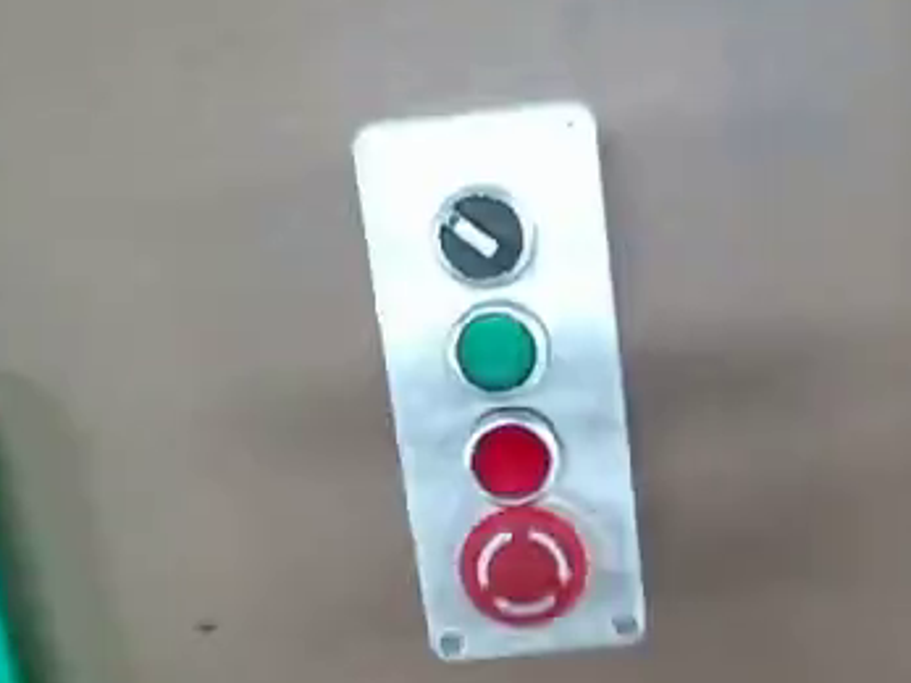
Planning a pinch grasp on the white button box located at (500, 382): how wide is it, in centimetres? Around 7.0 centimetres.
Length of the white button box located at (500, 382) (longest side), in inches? Around 6.5 inches.
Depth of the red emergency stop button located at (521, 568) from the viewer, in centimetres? Around 30.7 centimetres.
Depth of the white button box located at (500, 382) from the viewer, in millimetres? Around 301 millimetres.
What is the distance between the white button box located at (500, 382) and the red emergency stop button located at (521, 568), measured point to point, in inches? Around 2.2 inches.
